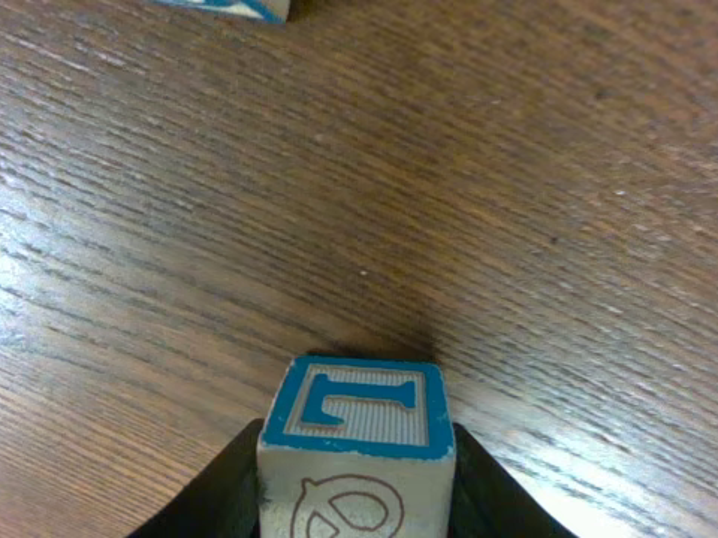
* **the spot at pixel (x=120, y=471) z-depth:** 11 centimetres.
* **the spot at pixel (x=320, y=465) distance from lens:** 8 centimetres.
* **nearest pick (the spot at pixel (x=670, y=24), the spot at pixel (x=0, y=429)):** The spot at pixel (x=670, y=24).
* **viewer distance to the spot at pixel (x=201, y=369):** 10 centimetres.
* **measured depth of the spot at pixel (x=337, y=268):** 9 centimetres.
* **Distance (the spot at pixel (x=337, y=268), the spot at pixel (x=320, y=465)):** 4 centimetres.
